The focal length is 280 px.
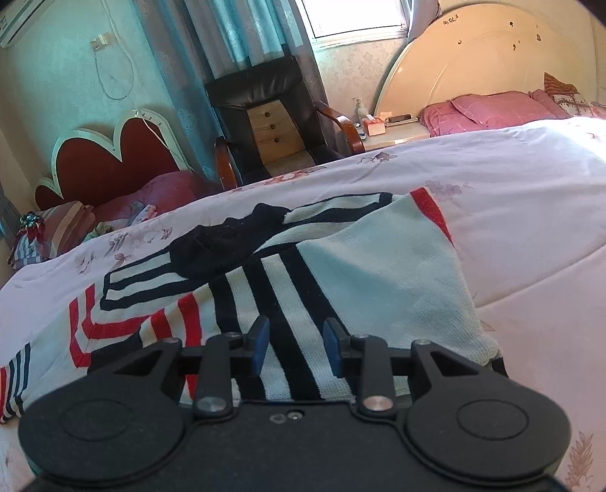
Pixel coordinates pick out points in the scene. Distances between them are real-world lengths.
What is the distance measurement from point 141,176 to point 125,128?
0.33 meters

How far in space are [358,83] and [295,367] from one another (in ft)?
5.06

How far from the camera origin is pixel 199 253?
1.042 feet

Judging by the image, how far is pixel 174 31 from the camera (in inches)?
36.90

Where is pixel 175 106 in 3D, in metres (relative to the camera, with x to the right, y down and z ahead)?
(-0.627, -0.787, 1.215)

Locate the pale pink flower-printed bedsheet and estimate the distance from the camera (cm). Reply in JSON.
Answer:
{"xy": [511, 212], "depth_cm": 22.6}

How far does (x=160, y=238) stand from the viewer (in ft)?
1.26

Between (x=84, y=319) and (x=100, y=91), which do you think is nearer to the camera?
(x=84, y=319)

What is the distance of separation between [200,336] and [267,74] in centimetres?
122.9

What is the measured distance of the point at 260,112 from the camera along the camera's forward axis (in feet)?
3.71

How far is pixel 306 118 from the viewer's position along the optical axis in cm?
118.5

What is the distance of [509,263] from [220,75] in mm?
1408

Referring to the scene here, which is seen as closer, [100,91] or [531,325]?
[531,325]

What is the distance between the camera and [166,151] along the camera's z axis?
1.41 metres

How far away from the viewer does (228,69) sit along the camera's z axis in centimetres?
113.4

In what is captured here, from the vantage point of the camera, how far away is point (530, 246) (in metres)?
0.19

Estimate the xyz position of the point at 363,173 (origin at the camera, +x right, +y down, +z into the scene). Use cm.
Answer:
(8.6, -11.0, 34.6)

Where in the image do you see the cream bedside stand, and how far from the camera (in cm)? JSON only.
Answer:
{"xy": [401, 130], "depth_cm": 128.0}

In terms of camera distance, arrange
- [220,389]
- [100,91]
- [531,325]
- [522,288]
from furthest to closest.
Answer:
[100,91] → [522,288] → [531,325] → [220,389]
